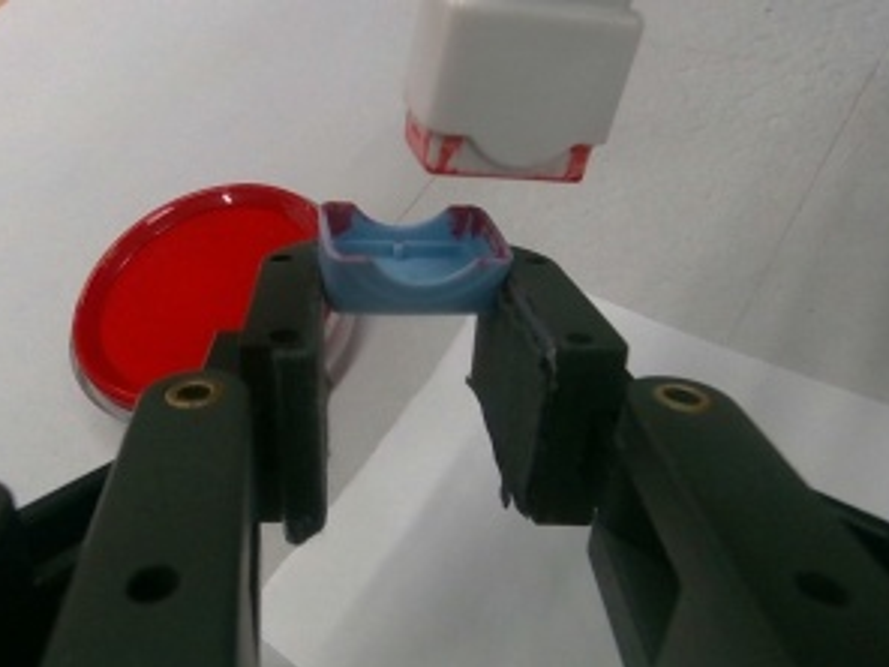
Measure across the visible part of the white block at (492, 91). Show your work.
Real size: about 2.7 cm
Edges: (406, 91), (623, 91)
Size in the image = 623 - 406 = 217 px
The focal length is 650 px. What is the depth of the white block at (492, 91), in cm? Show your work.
Distance = focal length * real size / size in the image = 650 * 2.7 / 217 = 8.1 cm
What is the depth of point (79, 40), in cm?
30.4
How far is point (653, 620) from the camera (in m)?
0.071
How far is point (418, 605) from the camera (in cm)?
13.0
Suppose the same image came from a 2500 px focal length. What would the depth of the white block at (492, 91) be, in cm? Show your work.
Distance = focal length * real size / size in the image = 2500 * 2.7 / 217 = 31.1 cm
